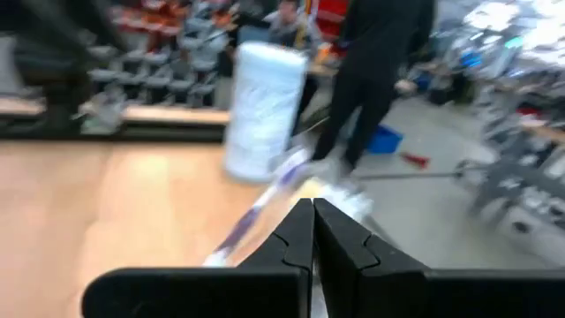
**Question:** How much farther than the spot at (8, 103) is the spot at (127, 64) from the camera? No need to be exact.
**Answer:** Estimated 1.4 metres.

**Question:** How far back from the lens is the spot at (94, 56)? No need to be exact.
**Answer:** It's 0.2 metres away.

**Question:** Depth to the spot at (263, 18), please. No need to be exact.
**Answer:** Looks like 2.1 metres.

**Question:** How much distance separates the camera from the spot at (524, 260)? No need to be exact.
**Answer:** 2.0 metres.

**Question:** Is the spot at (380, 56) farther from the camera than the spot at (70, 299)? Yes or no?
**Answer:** yes

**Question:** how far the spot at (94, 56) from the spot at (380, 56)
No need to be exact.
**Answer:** I'd say 1.7 metres.

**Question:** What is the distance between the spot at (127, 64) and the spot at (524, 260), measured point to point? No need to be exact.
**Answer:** Estimated: 3.0 metres.

